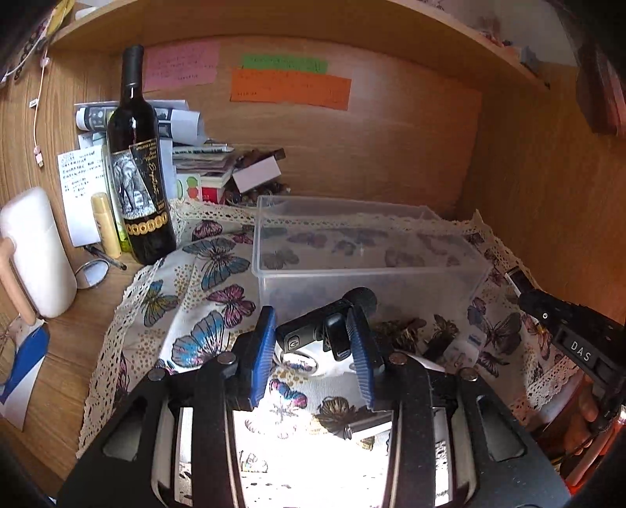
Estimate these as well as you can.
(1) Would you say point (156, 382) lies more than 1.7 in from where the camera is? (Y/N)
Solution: Y
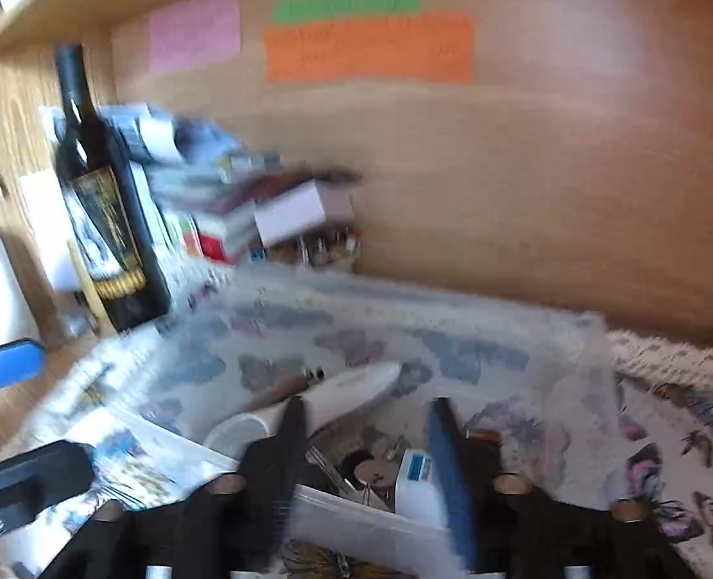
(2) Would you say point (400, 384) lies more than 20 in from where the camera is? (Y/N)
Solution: N
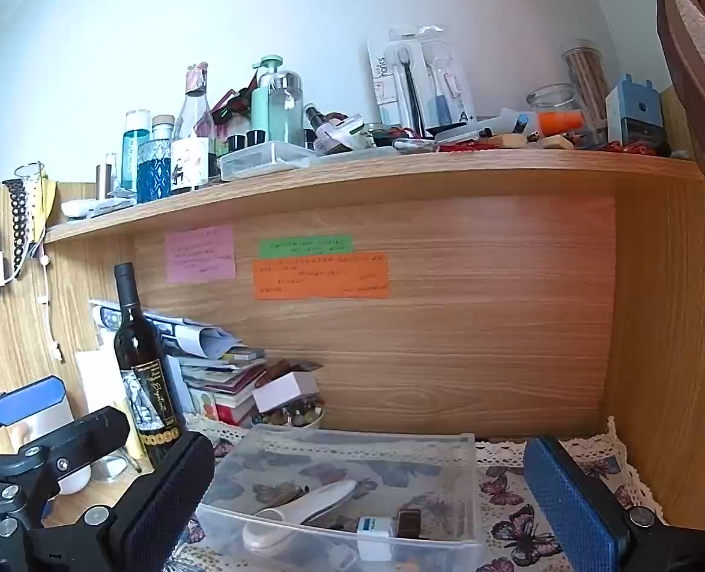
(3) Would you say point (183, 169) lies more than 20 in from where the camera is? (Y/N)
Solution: N
